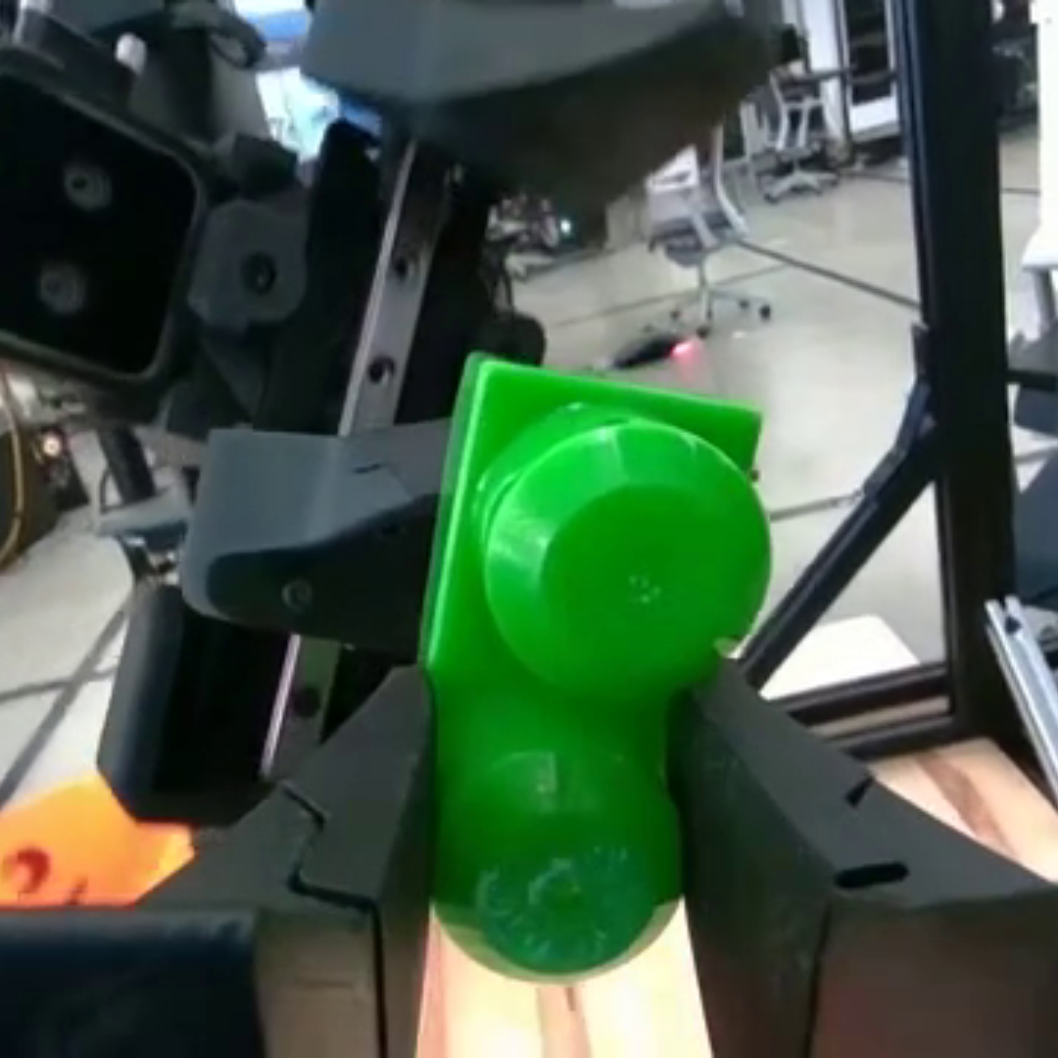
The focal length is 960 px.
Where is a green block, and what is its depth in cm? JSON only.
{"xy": [601, 545], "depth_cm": 9.0}
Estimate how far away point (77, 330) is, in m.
0.169
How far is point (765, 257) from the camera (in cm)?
618.1
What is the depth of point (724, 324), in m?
5.325
